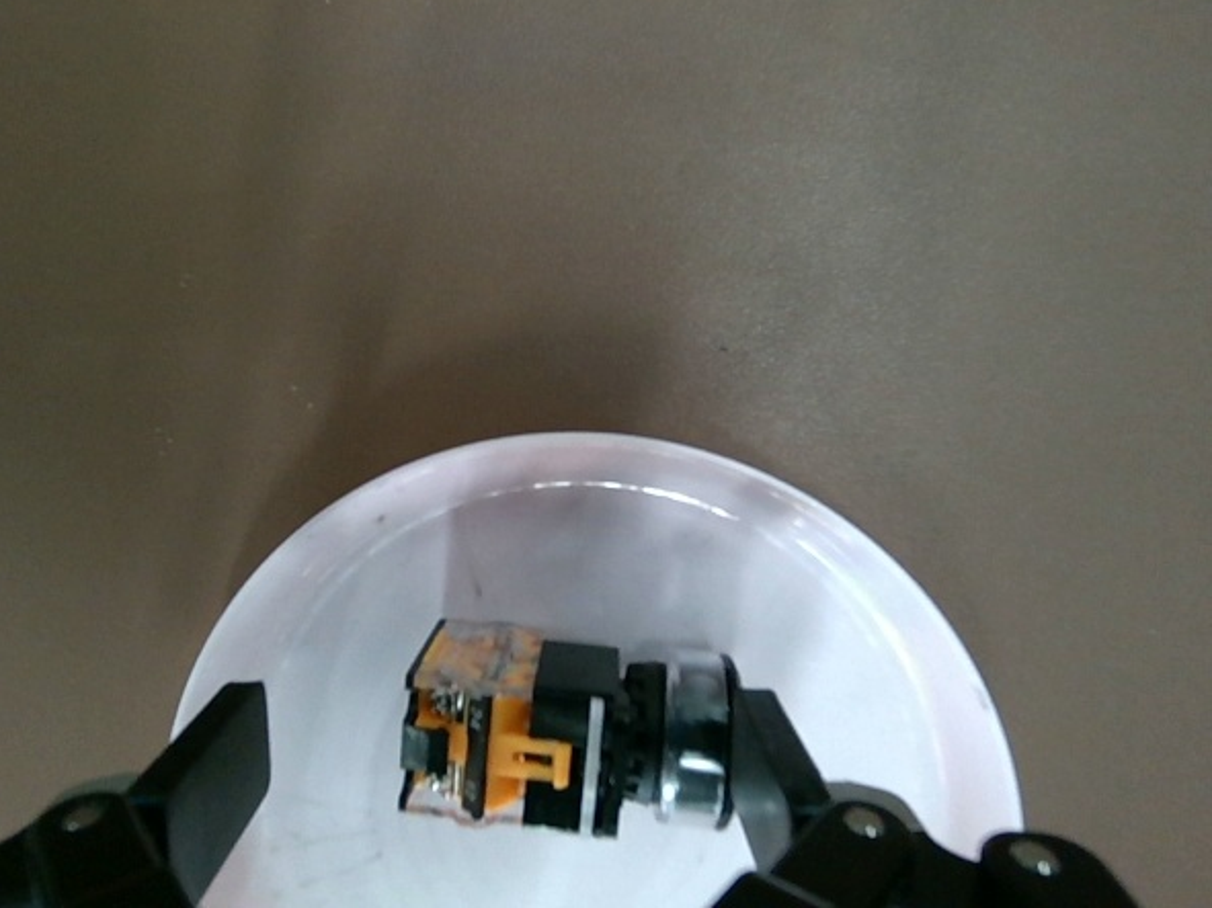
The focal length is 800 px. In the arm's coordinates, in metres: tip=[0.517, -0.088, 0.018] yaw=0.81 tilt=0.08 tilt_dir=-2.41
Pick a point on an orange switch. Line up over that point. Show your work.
Orange switch: at (513, 726)
Going straight down, the gripper lands at: (508, 708)
Gap right in the picture ≈ 0.003 m
Gap up in the picture ≈ 0.003 m
Picture right, in the arm's axes = (cos(yaw), sin(yaw)) = (cos(0.81), sin(0.81)) = (0.689, 0.724)
Picture up, in the arm's axes = (-sin(yaw), cos(yaw)) = (-0.724, 0.689)
Move = gap right × picture right + gap up × picture up = 0.003 × (0.689, 0.724) + 0.003 × (-0.724, 0.689) = (0.000, 0.004) m
New position = tip + move = (0.517, -0.088) + (0.000, 0.004) = (0.517, -0.084) m
Length of the move = √(0.000² + 0.004²) = 0.004 m
Lined up before moving (within 0.02 m)? 0.004 < 0.02, so yes
